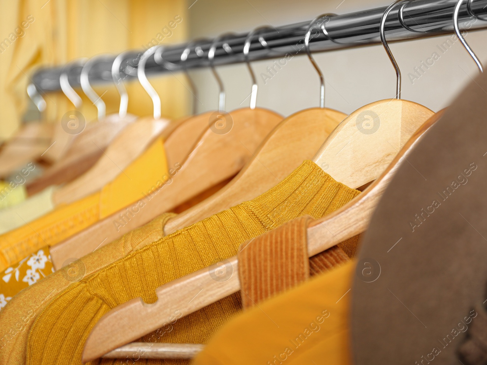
Quick check: how far is the wooden hanger at (214, 289) from the hanger hook at (312, 60)? Use inches. Leave out the unit. Answer: 8.5
If I'm looking through this camera, how far away is the hanger hook at (312, 60)? Use inches. Leave out the unit. Answer: 17.0
Of the wooden hanger at (214, 289) and the spot at pixel (291, 318), which sits deeper in the scene? Answer: wooden hanger at (214, 289)
Measure how far the spot at pixel (210, 250) and the spot at pixel (248, 258) are from each other. Use inches. Leave out the unit. Answer: 2.0
The spot at pixel (248, 258) vs the spot at pixel (210, 250): is the first one nearer the camera? (yes/no) Answer: yes
So how far away from us is the spot at pixel (0, 286) in this picture? Use inches. Leave out the unit. Answer: 14.5
